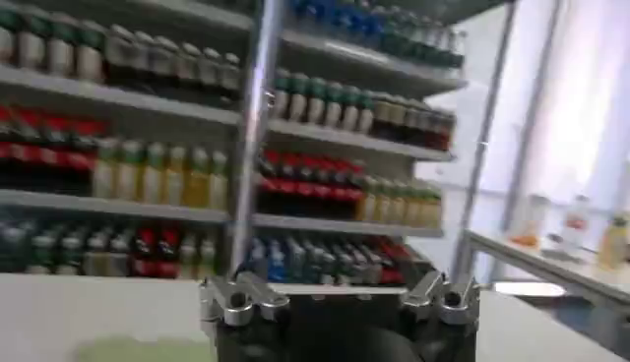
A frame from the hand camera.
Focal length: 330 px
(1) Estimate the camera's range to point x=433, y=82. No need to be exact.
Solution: 149 cm, roughly.
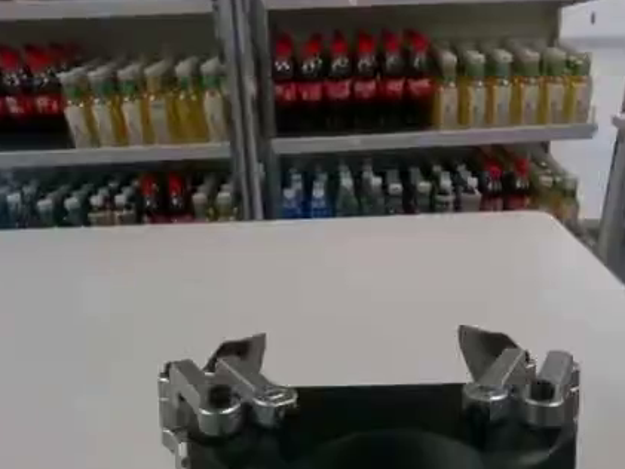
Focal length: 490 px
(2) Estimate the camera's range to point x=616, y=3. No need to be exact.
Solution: 161 cm, roughly.
